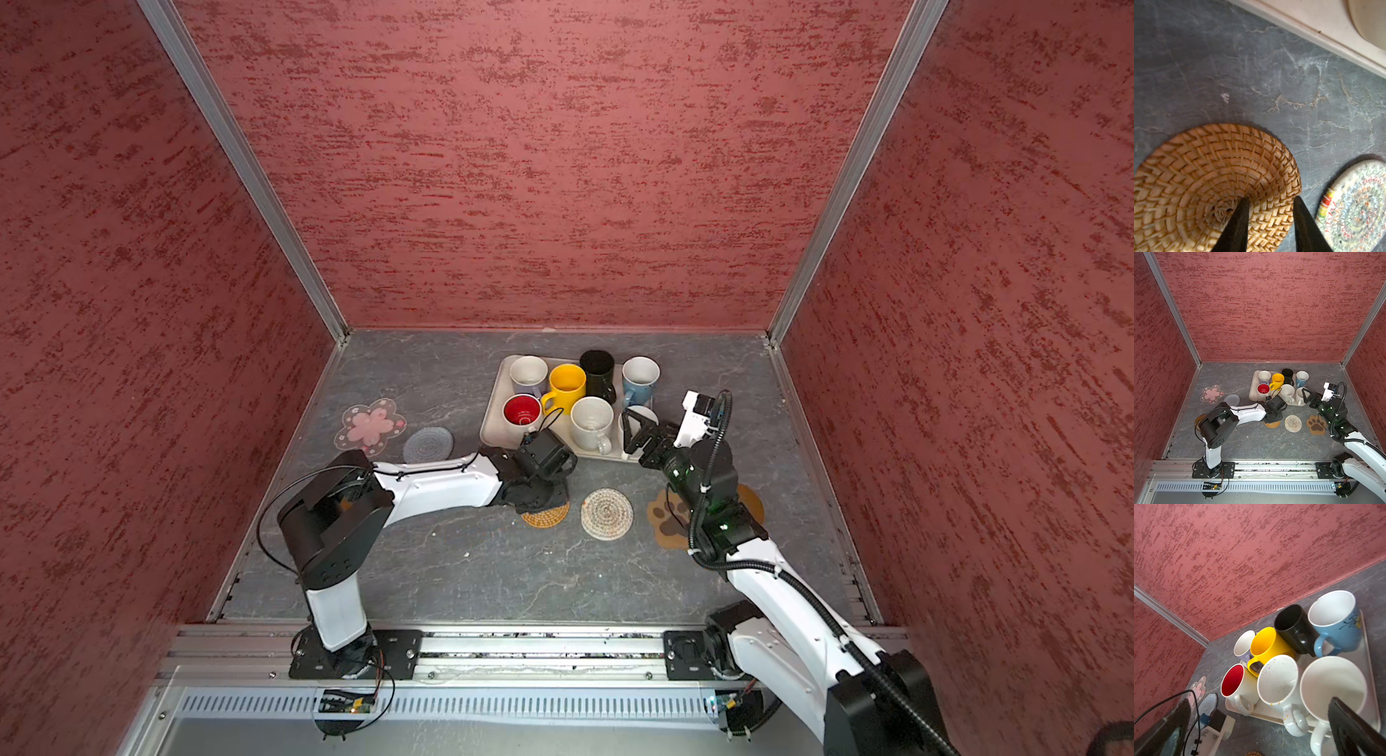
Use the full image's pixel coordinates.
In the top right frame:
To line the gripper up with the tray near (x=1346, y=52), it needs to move 4.9 cm to the right.
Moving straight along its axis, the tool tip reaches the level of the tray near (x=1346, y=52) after 4.0 cm.
